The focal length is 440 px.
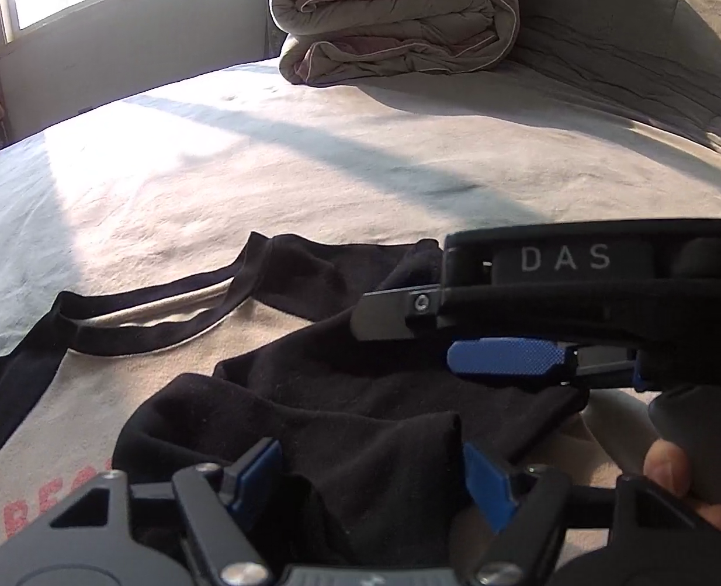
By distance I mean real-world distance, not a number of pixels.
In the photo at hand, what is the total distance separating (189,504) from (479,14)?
93.7cm

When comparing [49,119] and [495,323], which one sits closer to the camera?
[495,323]

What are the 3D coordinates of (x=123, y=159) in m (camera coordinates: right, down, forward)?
(-0.345, -0.205, 0.554)

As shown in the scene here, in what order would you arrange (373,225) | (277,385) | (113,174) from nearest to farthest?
(277,385) < (373,225) < (113,174)

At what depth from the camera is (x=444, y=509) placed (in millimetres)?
141

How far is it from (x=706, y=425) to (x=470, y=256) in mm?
91

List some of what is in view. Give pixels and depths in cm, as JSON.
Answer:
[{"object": "bed sheet", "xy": [318, 166], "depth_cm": 42.0}, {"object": "black sleeve", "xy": [353, 406], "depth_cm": 19.2}, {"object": "beige T-shirt", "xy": [103, 382], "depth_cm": 21.4}, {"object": "rolled quilt", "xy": [394, 20], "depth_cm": 73.6}]

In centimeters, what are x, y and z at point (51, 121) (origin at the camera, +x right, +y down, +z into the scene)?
(-164.6, -97.9, 178.2)

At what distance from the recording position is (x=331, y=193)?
0.37 metres

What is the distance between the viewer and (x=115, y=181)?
48.1 cm

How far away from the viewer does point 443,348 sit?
0.704 feet

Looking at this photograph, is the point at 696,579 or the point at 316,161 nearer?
the point at 696,579

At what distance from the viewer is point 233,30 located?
1.88 meters

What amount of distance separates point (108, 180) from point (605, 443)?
58.7cm

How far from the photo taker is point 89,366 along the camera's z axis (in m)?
0.22

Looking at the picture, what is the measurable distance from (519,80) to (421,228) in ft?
1.92

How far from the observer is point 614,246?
3.45 inches

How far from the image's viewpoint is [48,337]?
0.24m
